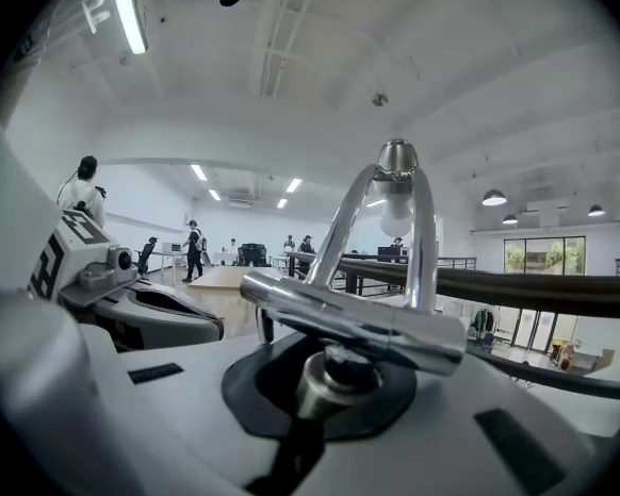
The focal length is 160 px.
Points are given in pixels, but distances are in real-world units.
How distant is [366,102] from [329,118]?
73.2 cm

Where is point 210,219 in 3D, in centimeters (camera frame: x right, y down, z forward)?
(-405.1, -110.6, 599.0)

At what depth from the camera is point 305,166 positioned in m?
2.38

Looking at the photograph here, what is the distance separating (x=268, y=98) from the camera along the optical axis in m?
2.07

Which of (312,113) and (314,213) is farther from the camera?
(314,213)

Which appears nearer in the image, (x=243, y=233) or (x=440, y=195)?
(x=440, y=195)

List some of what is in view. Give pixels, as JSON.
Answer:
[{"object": "lamp", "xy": [396, 213]}]

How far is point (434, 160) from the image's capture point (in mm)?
3169

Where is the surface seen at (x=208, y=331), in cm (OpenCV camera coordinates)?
(-8.0, 6.6, 10.9)

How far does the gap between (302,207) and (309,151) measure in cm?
372.8

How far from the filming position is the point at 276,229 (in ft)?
21.59

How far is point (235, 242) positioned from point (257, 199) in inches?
75.89

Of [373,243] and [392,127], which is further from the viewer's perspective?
[373,243]

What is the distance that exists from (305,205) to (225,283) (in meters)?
5.24

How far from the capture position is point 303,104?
2.25 m

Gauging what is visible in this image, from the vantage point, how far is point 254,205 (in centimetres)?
637.7

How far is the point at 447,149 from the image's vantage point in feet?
8.69

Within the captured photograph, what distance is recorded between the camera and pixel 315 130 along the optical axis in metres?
2.38
